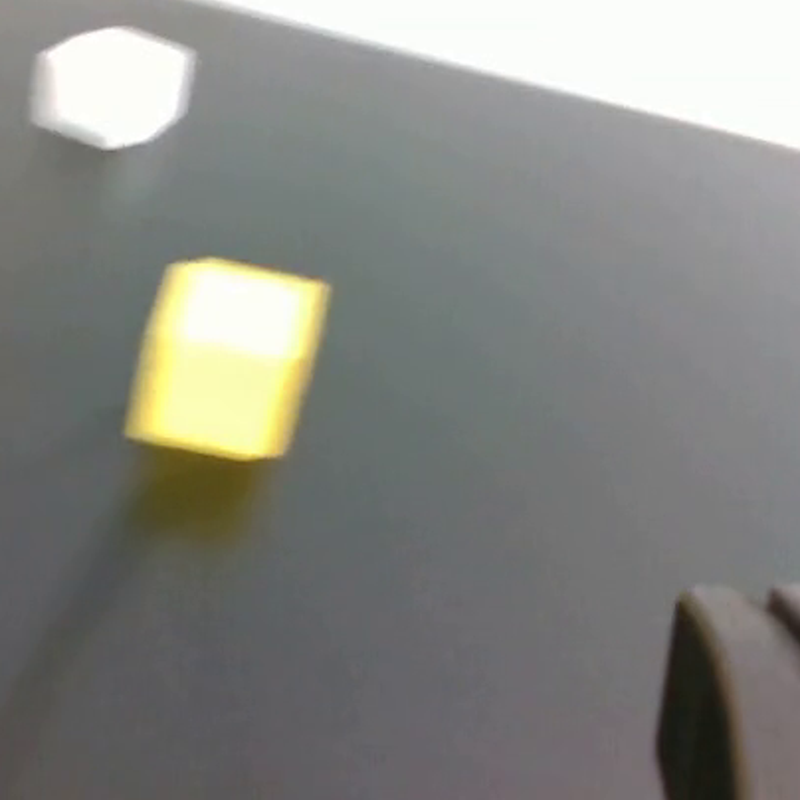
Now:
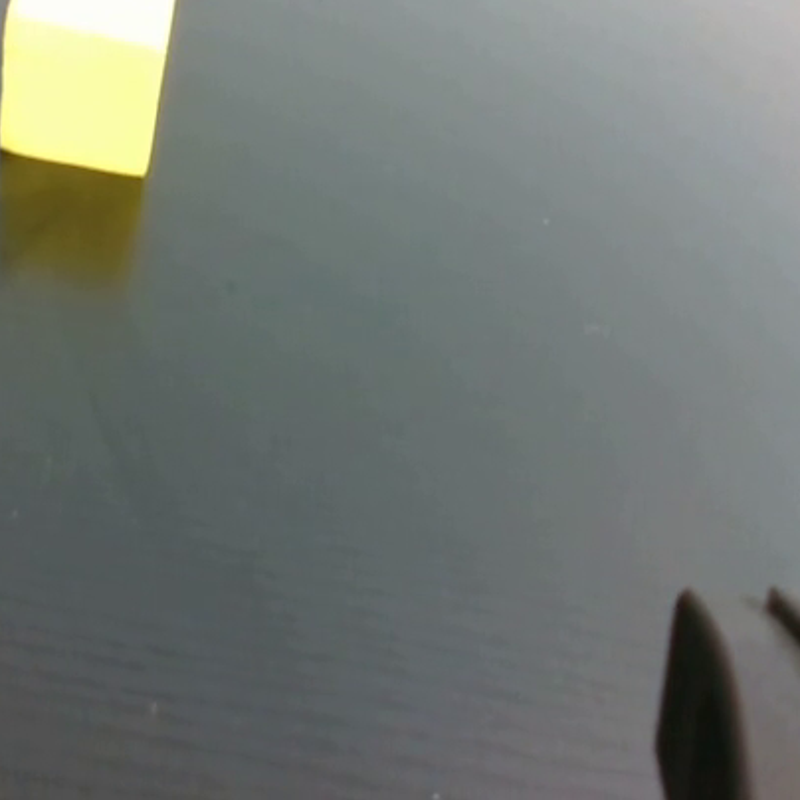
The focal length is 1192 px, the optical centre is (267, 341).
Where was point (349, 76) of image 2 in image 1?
[455, 344]
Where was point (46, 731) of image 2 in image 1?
out of view
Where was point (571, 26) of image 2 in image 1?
[668, 279]
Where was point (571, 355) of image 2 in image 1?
[660, 649]
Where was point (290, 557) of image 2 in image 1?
out of view
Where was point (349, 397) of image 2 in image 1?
[449, 697]
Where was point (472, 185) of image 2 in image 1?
[569, 460]
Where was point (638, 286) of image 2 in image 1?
[728, 570]
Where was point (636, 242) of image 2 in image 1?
[727, 521]
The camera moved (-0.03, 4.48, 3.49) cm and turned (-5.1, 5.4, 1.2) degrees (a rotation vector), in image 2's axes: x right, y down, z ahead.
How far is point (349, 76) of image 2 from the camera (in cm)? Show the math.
In image 1: (455, 344)
Lens distortion: small
With the camera's turn undone = (455, 344) rotated by (5.1, -5.4, -1.2) degrees = (341, 235)
Disparity in y = 235 - 76 = 159 px
Pixels from centre = 235 - 341 = -106 px
Depth = (focal length * move down - pixels from centre * move ahead) / disparity = (1192 * 4.48 - (-106) * 3.49) / 159 = (5340.16 - (-369.94)) / 159 = 5710.1 / 159 = 35.9 cm
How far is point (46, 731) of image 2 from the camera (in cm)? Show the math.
In image 1: out of view, so can't triangulate
Depth by eye: about 18.1 cm
